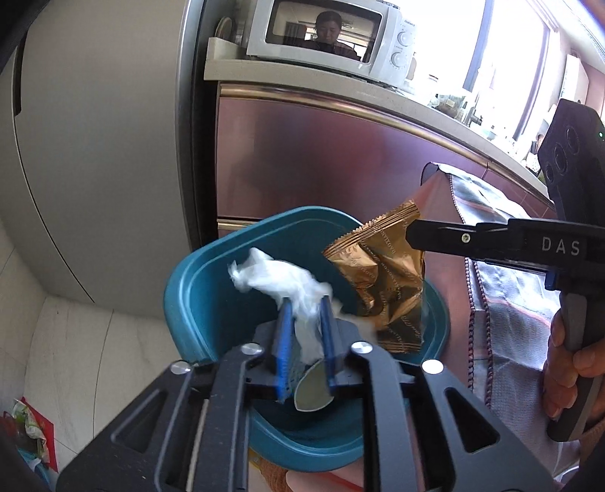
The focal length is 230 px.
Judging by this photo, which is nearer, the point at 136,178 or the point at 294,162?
the point at 136,178

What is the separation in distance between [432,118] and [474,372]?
51.1 cm

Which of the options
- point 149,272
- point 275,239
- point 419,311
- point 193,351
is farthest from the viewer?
point 149,272

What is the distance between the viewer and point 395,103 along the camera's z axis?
385 millimetres

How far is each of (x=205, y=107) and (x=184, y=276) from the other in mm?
397

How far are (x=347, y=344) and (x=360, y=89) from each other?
445mm

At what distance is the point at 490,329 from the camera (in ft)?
0.349

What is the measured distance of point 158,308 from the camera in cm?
66.2

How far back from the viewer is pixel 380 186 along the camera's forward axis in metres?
0.537

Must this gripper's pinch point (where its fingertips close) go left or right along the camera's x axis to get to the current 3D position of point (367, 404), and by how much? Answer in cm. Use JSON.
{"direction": "right", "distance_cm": 1.9}

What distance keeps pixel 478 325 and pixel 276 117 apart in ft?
1.458

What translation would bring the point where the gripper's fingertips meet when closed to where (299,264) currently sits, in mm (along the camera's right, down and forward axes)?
(-5, -11, 140)

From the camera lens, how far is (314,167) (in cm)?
49.0

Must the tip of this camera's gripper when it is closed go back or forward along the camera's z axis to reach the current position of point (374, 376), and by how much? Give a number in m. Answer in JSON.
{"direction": "back", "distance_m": 0.069}

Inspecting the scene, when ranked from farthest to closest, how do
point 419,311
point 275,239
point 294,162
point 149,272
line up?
1. point 149,272
2. point 294,162
3. point 275,239
4. point 419,311

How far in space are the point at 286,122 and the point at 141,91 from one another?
280 millimetres

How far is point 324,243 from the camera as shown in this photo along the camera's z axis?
25.9 cm

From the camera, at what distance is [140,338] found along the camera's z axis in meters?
0.651

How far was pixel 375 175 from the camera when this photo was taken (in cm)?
51.4

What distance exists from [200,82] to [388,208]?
21.14 inches

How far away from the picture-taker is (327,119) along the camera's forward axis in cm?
41.0

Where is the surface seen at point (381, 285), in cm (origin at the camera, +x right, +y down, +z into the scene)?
(5.5, 3.0, 15.9)

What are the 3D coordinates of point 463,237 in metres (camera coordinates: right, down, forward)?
(0.088, -0.003, 0.108)

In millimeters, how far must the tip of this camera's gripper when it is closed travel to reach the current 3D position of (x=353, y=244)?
56

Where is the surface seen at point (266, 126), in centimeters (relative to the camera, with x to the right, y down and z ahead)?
(-7.5, -22.9, 41.2)
